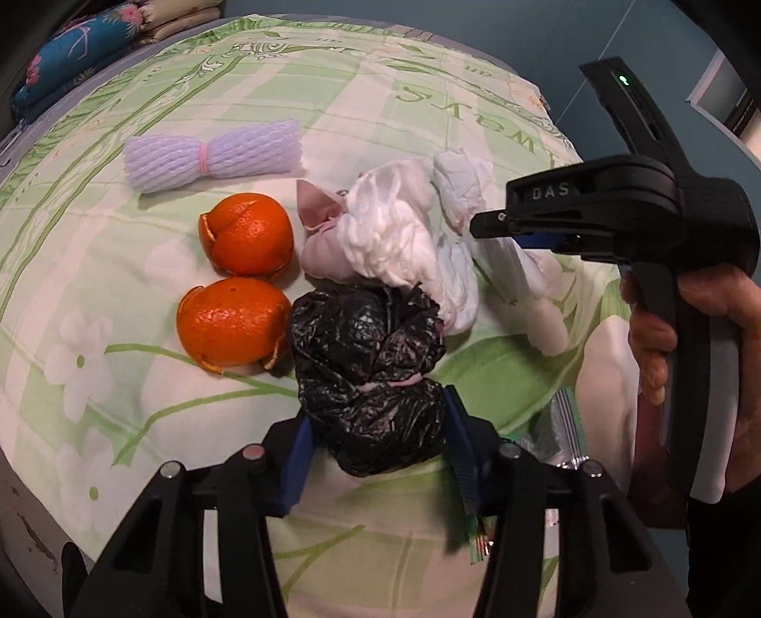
<question>How wide does the black bag measure, in cm? A rough figure will do.</question>
<answer>5 cm</answer>
<question>Estimate depth: the black bag. Answer in cm. A rough figure will do.</question>
<answer>10 cm</answer>
